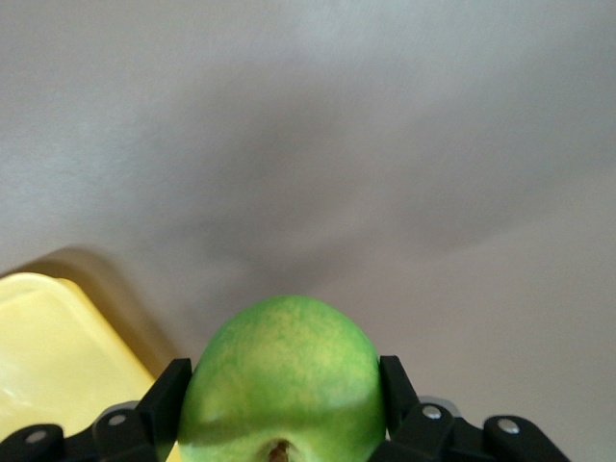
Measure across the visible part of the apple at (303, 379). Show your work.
True size ≈ 6.8 cm
Edges: (191, 379), (380, 379)
Size in pixels = 380 − 191 = 189 px
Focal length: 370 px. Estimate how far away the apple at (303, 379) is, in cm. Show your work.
Distance from the camera = focal length × true size ÷ size in pixels = 370 × 6.8 ÷ 189 = 13.3 cm
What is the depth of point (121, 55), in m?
0.231
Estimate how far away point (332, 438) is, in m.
0.118
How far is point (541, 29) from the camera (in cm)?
21.4
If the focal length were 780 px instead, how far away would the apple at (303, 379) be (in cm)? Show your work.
Distance from the camera = focal length × true size ÷ size in pixels = 780 × 6.8 ÷ 189 = 28.1 cm
